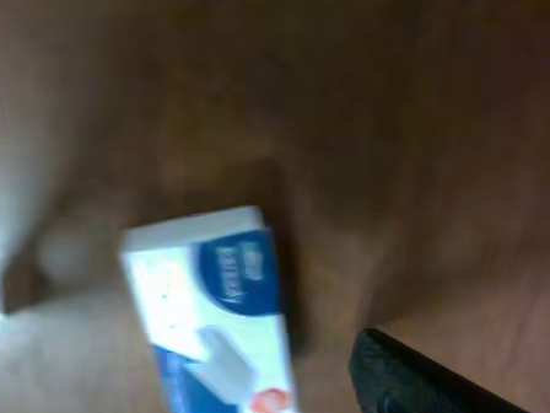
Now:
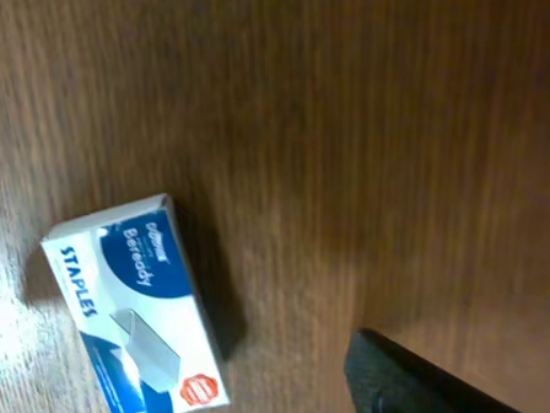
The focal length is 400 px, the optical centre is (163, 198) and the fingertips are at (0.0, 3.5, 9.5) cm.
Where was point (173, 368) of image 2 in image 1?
[248, 383]
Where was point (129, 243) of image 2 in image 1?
[222, 262]
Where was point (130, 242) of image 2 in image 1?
[224, 261]
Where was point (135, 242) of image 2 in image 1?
[230, 261]
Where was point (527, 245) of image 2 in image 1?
out of view
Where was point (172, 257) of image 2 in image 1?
[267, 278]
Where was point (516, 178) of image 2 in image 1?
out of view
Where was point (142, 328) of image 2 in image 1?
[223, 345]
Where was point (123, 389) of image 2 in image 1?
[191, 399]
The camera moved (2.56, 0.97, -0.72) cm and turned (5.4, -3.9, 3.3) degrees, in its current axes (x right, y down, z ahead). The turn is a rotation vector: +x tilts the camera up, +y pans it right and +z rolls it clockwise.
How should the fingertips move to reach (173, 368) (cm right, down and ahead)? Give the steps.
In image 1: (248, 383)
Lens distortion: small
Corrected for the turn = (248, 383) rotated by (-5.4, 3.9, -3.3) degrees = (294, 429)
Shift in x = 294 - 173 = 121 px
Pixels from centre = 294 - 163 = 131 px
Depth = (focal length × move right - pixels from centre × move ahead) / shift = (400 × 2.56 - 131 × (-0.72)) / 121 = (1024 - (-94.32)) / 121 = 1118.32 / 121 = 9.2 cm
Right of the camera = (x - centre x) × depth / focal length = (173 - 163) × 9.2 / 400 = 0.2 cm
Down from the camera = (y - centre y) × depth / focal length = (368 - 198) × 9.2 / 400 = 3.9 cm
From the fingertips = (right, down, depth) - fingertips = (0.2, 3.9, 9.2) - (0.0, 3.5, 9.5) = (0.2, 0.4, -0.3) cm
Between the fingers? yes
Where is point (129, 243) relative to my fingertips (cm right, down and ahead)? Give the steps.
In image 1: (222, 262)
Lens distortion: small
Corrected for the turn = (222, 262) rotated by (-5.4, 3.9, -3.3) degrees = (256, 298)
Shift in x = 256 - 129 = 127 px
Pixels from centre = 256 - 163 = 93 px
Depth = (focal length × move right - pixels from centre × move ahead) / shift = (400 × 2.56 - 93 × (-0.72)) / 127 = (1024 - (-66.96)) / 127 = 1090.96 / 127 = 8.6 cm
Right of the camera = (x - centre x) × depth / focal length = (129 - 163) × 8.6 / 400 = -0.7 cm
Down from the camera = (y - centre y) × depth / focal length = (243 - 198) × 8.6 / 400 = 1.0 cm
From the fingertips = (right, down, depth) - fingertips = (-0.7, 1.0, 8.6) - (0.0, 3.5, 9.5) = (-0.7, -2.5, -0.9) cm
Between the fingers? no
